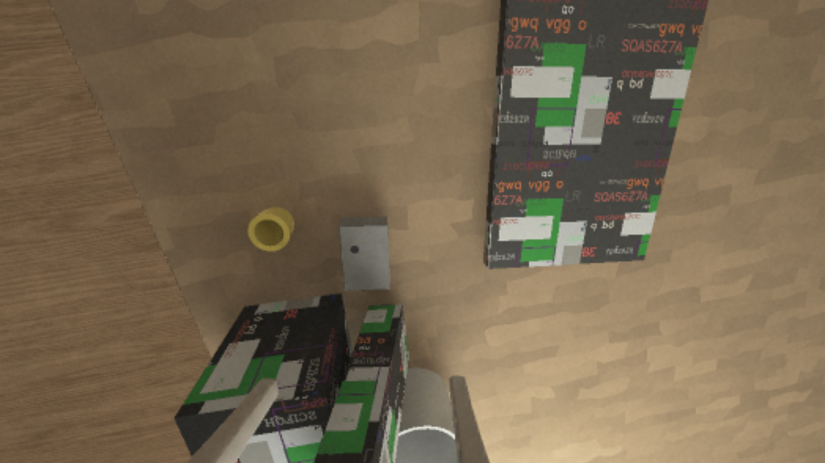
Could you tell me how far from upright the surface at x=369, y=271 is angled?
90°
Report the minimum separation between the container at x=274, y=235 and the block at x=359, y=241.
1.5 inches
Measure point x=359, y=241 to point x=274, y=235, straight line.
2.9 inches
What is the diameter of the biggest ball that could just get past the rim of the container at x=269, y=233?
0.9 inches
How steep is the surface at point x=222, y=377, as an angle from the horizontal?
90°
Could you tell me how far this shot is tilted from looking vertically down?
20°
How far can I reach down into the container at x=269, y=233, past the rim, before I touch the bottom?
1.0 inches
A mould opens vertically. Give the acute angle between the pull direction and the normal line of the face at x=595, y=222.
0°
